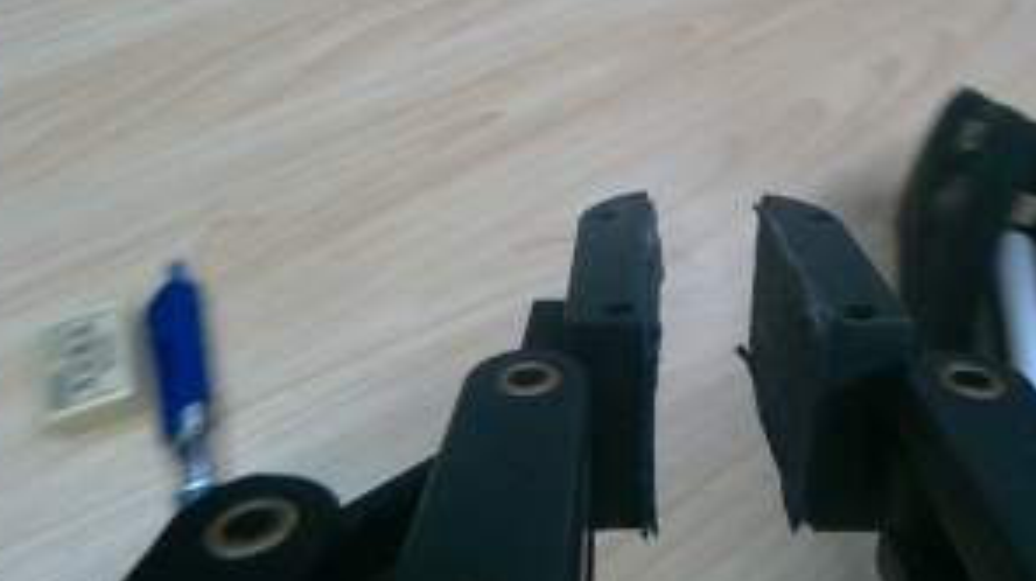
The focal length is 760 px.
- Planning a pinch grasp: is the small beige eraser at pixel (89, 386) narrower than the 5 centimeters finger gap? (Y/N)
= Y.
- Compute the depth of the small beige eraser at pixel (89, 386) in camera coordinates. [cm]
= 20.6
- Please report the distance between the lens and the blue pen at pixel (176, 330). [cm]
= 21.8
